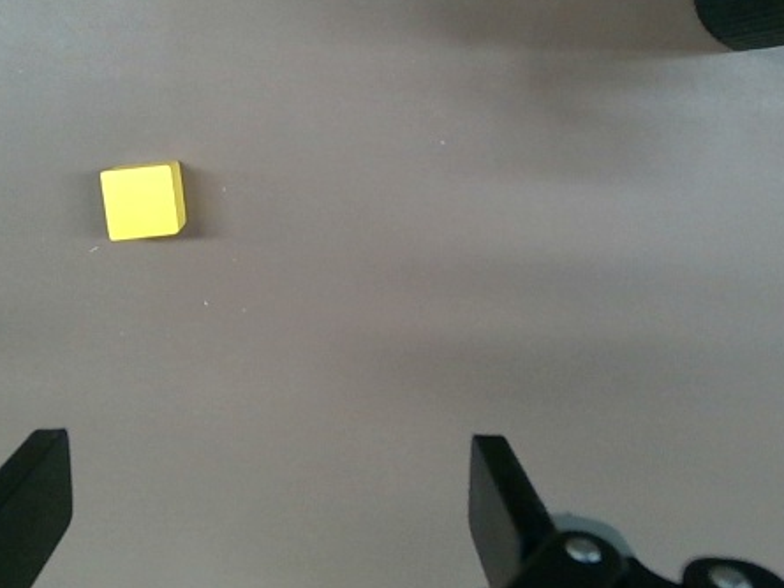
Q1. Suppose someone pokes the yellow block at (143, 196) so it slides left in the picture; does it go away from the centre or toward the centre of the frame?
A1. away from the centre

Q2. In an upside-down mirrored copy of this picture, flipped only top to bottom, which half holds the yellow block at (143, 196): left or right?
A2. left

